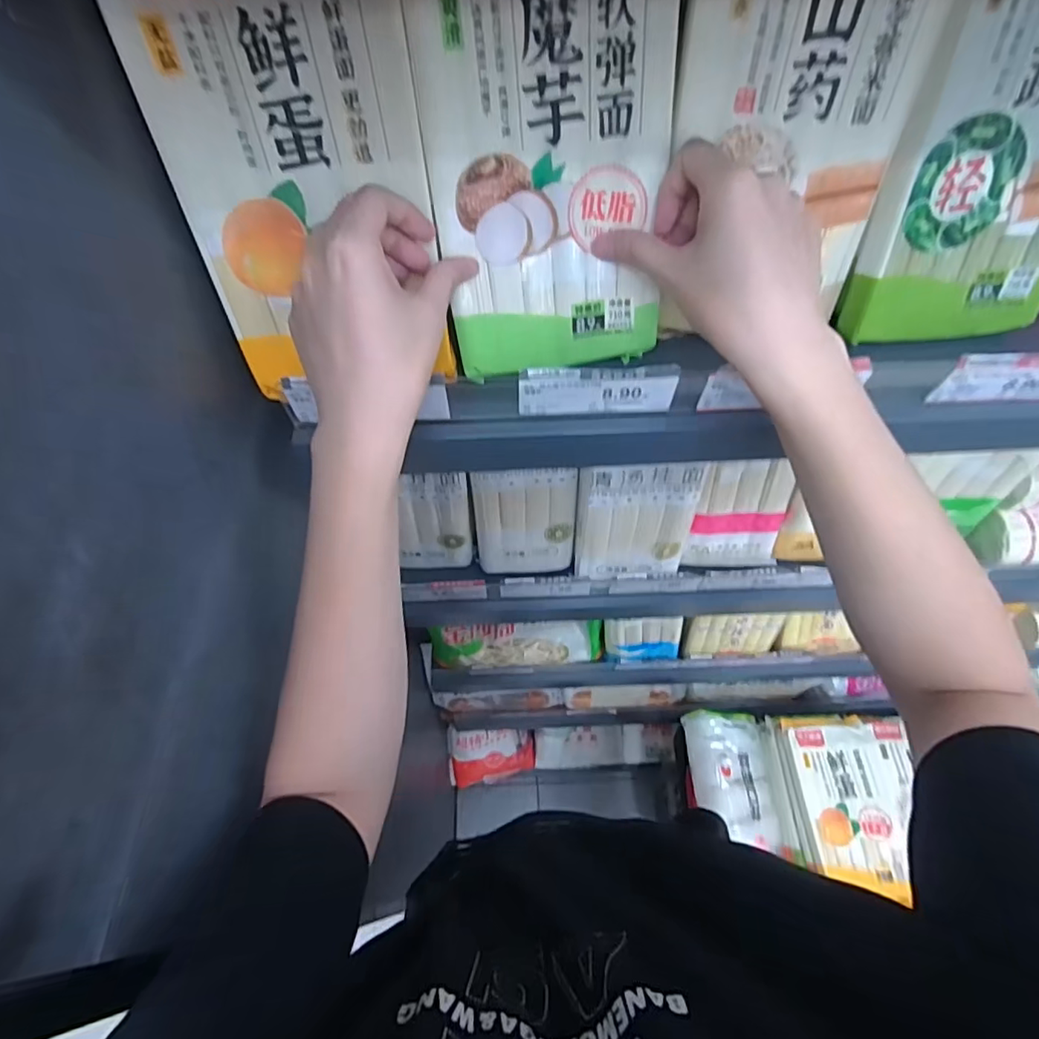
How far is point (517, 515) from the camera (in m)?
0.569
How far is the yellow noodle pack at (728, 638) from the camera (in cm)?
85.2
